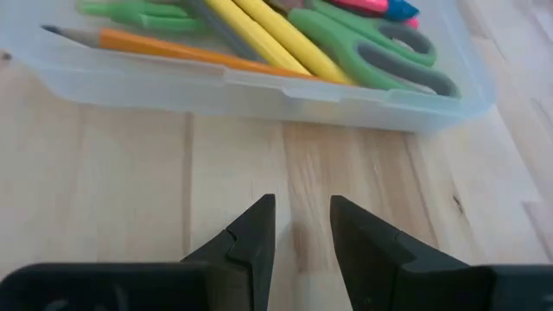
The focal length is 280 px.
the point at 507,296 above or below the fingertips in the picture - Below
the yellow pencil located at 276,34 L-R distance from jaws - Left by 1.1 centimeters
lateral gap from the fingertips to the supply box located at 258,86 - Left by 1.8 centimeters
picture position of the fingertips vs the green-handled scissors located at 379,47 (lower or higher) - Lower
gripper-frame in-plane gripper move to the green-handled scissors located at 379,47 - Right by 4.7 centimeters, then up by 5.9 centimeters
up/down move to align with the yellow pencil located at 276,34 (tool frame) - Up by 6.5 centimeters
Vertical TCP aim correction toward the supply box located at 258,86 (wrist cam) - Up
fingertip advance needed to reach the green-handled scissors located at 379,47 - 7.3 centimeters
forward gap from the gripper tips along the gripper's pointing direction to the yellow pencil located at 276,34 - 6.2 centimeters
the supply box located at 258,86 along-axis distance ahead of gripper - 1.7 centimeters
